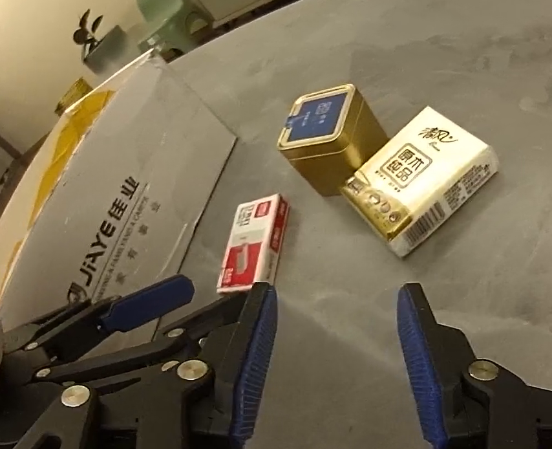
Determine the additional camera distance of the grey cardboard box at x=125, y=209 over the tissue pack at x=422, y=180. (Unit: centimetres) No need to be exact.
The grey cardboard box at x=125, y=209 is more remote from the camera than the tissue pack at x=422, y=180 by 9 centimeters.
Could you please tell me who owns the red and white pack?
I'm sorry, but I can't tell who owns it from the photo.
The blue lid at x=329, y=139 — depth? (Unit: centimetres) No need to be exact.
From the lens, the blue lid at x=329, y=139 is about 21 centimeters away.
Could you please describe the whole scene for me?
Several packaged items, including a gold tin, a gold and cream pack and a small red and white pack, rest on a grey surface beside a large pale cardboard box. Black gripper fingers with blue pads reach in from the bottom of the view. A plant and a green piece of furniture can be seen in the background.
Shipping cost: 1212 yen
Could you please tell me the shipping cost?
It is 1212 yen.
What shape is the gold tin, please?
A box shape with rounded edges.
